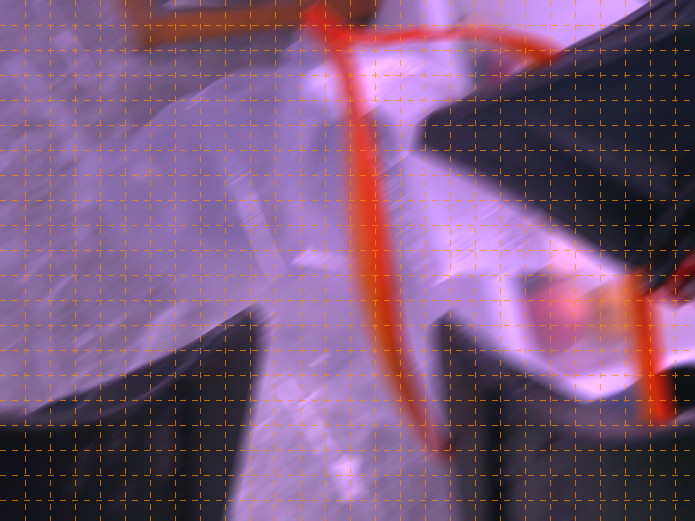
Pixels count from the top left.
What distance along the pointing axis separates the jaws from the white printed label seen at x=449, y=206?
Around 53 mm.

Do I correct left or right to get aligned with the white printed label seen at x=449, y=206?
Right.

